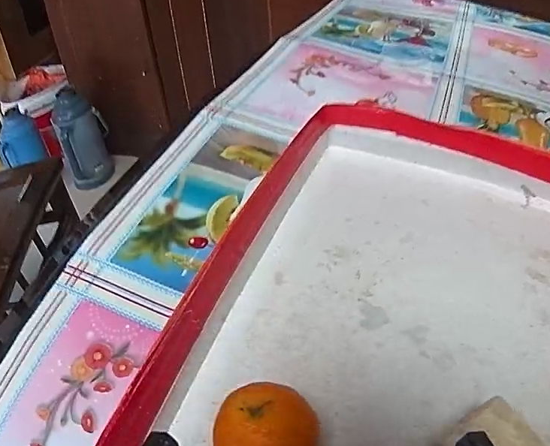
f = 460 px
**Question:** Measure the point at x=424, y=26 to the point at x=86, y=85, straight line. Measure in centimeters. A rough figure will do.
**Answer:** 134 centimeters

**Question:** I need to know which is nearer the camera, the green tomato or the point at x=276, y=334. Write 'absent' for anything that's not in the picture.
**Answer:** absent

**Question:** depth check: the point at x=170, y=396 beyond the orange? Answer yes or no. Write 'absent' for anything that's not in the picture.
**Answer:** yes

